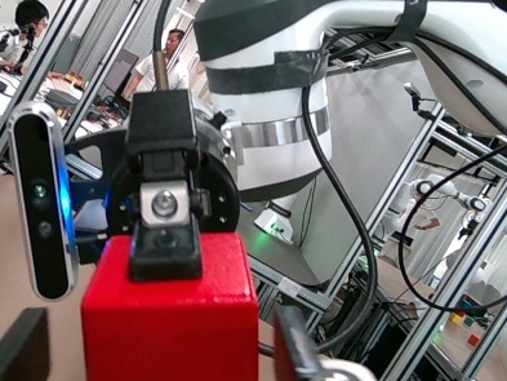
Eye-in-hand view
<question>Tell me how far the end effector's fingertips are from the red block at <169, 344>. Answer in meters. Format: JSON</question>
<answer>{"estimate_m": 0.016}</answer>
